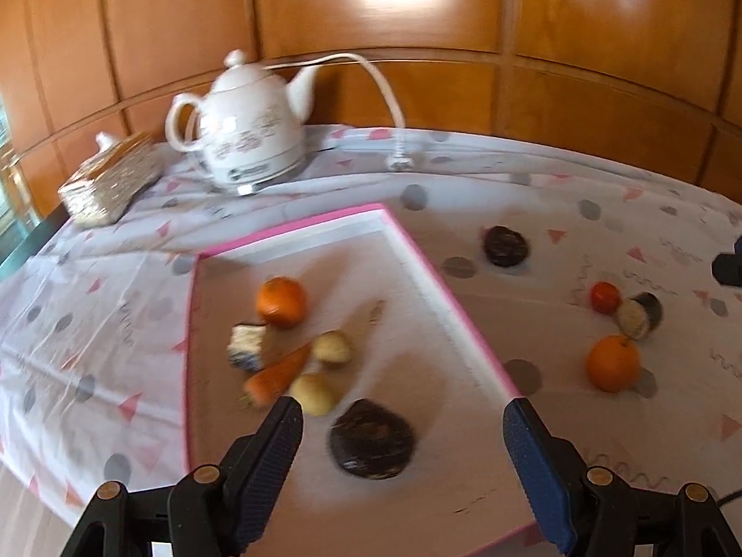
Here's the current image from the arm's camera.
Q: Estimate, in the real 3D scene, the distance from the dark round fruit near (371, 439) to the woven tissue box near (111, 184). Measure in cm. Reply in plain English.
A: The straight-line distance between the dark round fruit near (371, 439) and the woven tissue box near (111, 184) is 57.7 centimeters.
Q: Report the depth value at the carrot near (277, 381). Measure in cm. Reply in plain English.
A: The carrot near (277, 381) is at a depth of 21.7 centimeters.
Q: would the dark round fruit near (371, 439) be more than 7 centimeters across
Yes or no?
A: no
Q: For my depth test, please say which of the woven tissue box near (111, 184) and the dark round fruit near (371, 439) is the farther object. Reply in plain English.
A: Of the woven tissue box near (111, 184) and the dark round fruit near (371, 439), the one farther from the camera is the woven tissue box.
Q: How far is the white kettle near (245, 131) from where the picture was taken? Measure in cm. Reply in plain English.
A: From where the picture was taken, the white kettle near (245, 131) is about 38.9 centimeters away.
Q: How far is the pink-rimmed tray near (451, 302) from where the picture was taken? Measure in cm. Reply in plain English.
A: The pink-rimmed tray near (451, 302) lies at roughly 24.6 centimeters from the camera.
